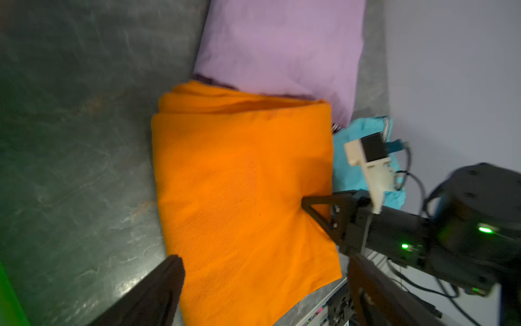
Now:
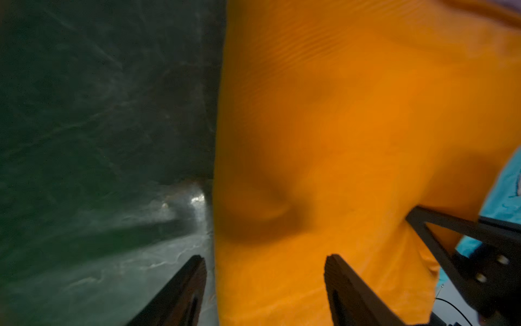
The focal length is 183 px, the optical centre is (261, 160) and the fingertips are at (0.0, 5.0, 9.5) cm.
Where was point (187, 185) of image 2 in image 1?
[145, 206]
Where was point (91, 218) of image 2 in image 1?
[94, 231]
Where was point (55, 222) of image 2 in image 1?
[76, 234]
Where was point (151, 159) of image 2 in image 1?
[125, 194]
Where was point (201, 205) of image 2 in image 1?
[154, 217]
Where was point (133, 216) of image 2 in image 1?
[116, 227]
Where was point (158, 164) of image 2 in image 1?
[129, 197]
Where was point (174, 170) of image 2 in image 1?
[137, 198]
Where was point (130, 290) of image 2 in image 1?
[114, 278]
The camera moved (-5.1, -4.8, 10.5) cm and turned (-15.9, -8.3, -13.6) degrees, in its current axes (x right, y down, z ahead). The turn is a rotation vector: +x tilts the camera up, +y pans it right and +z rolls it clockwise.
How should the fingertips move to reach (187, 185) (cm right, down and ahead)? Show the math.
Match in image 1: (145, 206)
Lens distortion: small
With the camera's turn undone = (145, 206) rotated by (15.9, 8.3, 13.6) degrees = (179, 130)
Disparity in y = 130 - 185 = -55 px
Pixels from centre = 130 - 160 = -30 px
Depth = (focal length * move down - pixels from centre * move ahead) / disparity = (183 * (-4.8) - (-30) * 10.5) / (-55) = (-878.4 - (-315)) / (-55) = -563.4 / (-55) = 10.2 cm
Right of the camera = (x - centre x) * depth / focal length = (187 - 261) * 10.2 / 183 = -4.1 cm
Down from the camera = (y - centre y) * depth / focal length = (185 - 160) * 10.2 / 183 = 1.4 cm
Offset = (right, down, depth) - fingertips = (-4.1, 1.4, 10.2) - (0.0, 5.0, 9.5) = (-4.1, -3.6, 0.7) cm
Between the fingers? no
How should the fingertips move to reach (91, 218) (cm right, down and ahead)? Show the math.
Match in image 1: (94, 231)
Lens distortion: small
With the camera's turn undone = (94, 231) rotated by (15.9, 8.3, 13.6) degrees = (137, 141)
Disparity in y = 141 - 218 = -77 px
Pixels from centre = 141 - 160 = -19 px
Depth = (focal length * move down - pixels from centre * move ahead) / disparity = (183 * (-4.8) - (-19) * 10.5) / (-77) = (-878.4 - (-199.5)) / (-77) = -678.9 / (-77) = 8.8 cm
Right of the camera ~ -8.3 cm
Down from the camera ~ 2.6 cm
Offset = (right, down, depth) - fingertips = (-8.3, 2.6, 8.8) - (0.0, 5.0, 9.5) = (-8.3, -2.4, -0.7) cm
Between the fingers? no
